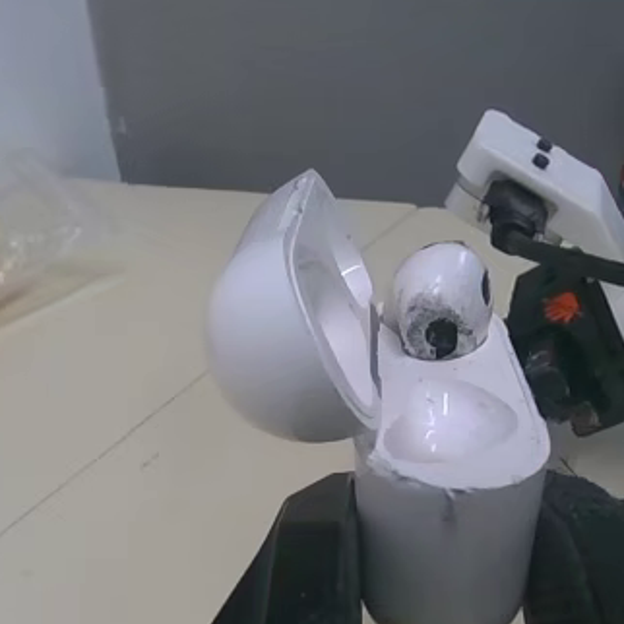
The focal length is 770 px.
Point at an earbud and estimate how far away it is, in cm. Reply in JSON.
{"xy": [442, 287], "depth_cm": 8.6}
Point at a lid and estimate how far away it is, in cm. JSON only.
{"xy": [291, 312], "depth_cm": 7.3}
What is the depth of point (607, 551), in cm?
7.3
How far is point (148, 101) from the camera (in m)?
0.769
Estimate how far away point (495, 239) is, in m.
0.228
